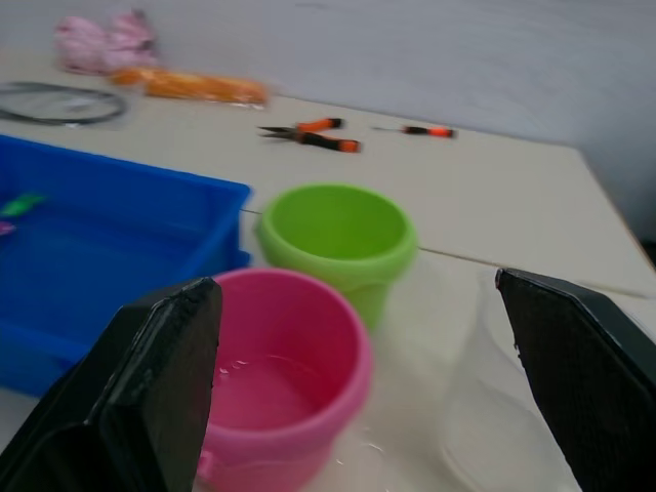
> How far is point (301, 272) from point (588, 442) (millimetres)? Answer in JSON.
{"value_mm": 192}
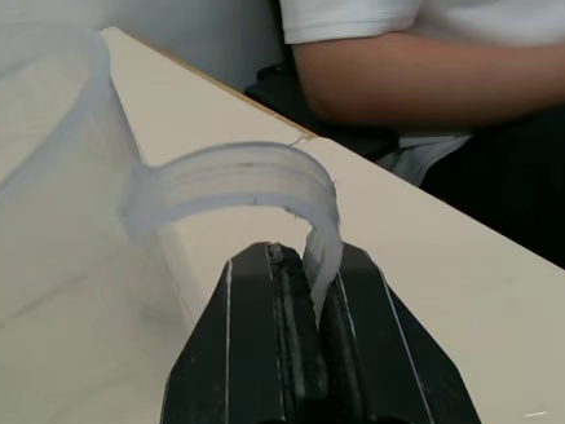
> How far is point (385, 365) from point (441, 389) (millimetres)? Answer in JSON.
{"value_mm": 7}
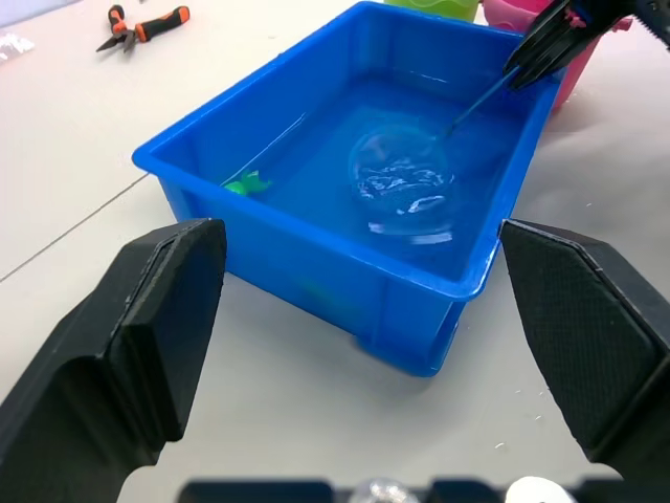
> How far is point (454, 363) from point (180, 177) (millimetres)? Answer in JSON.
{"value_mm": 173}
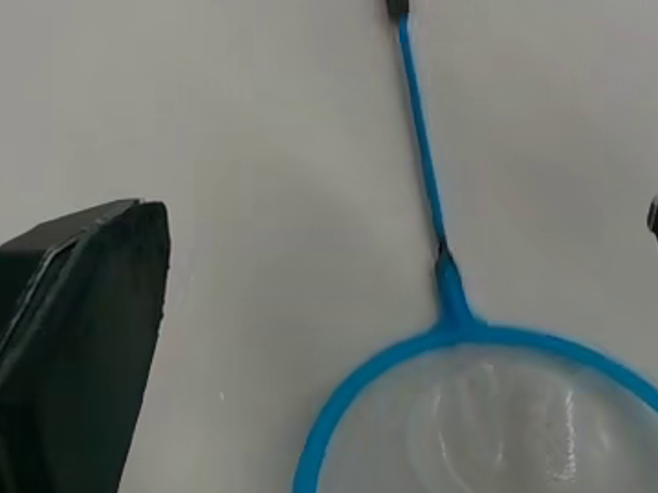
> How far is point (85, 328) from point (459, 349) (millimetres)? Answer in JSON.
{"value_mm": 74}
